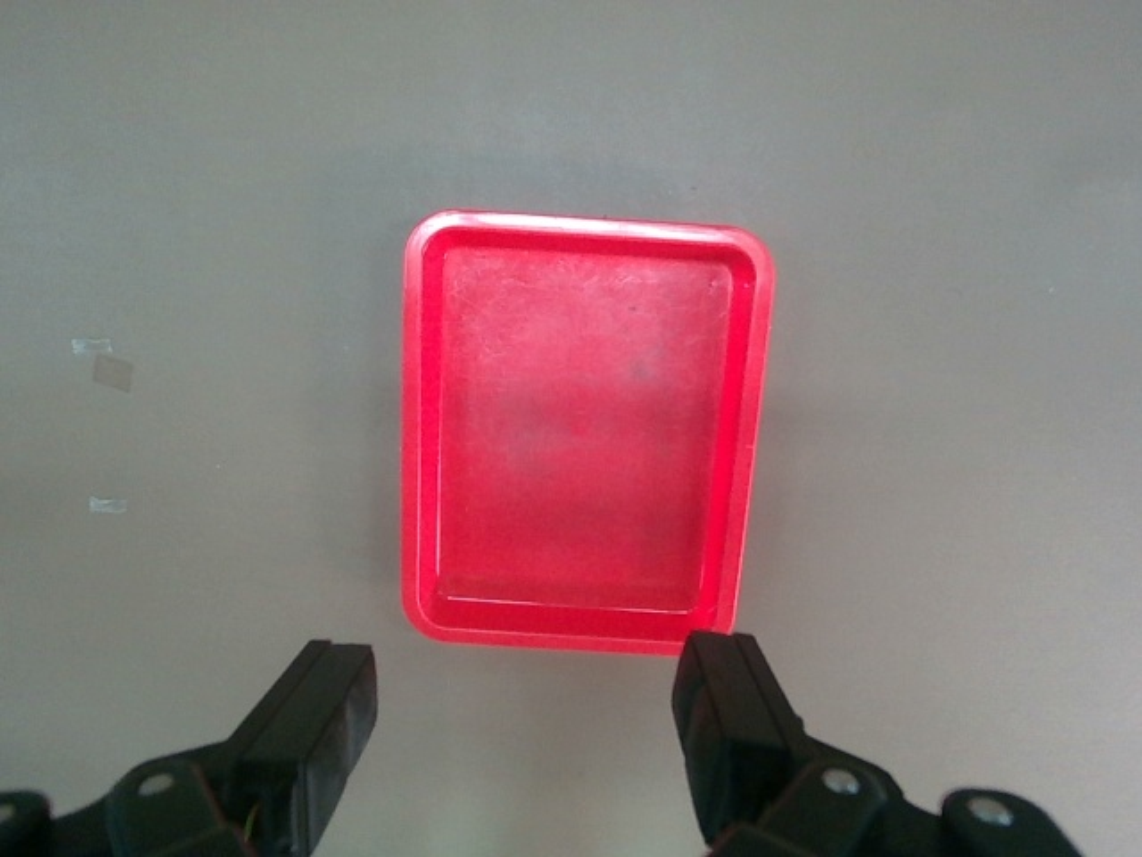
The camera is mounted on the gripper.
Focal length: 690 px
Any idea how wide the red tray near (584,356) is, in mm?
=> About 262 millimetres.
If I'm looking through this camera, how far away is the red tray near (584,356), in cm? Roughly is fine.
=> About 53 centimetres.
